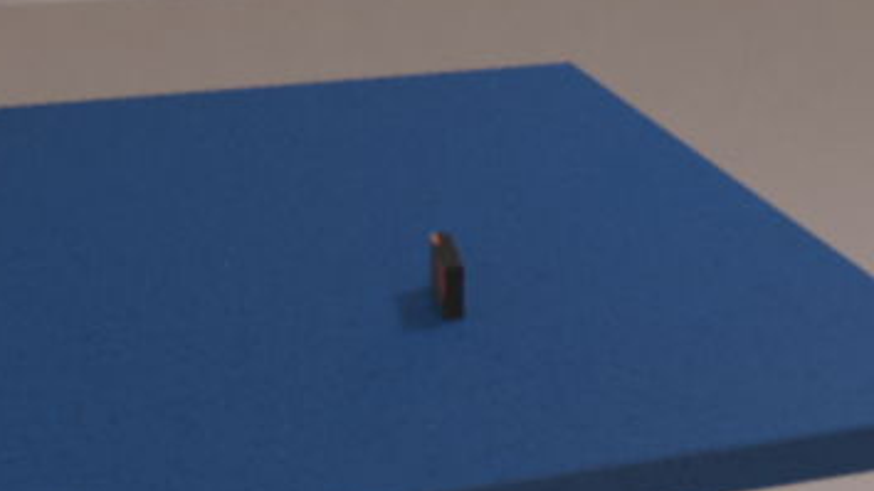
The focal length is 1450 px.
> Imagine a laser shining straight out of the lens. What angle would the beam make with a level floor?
21°
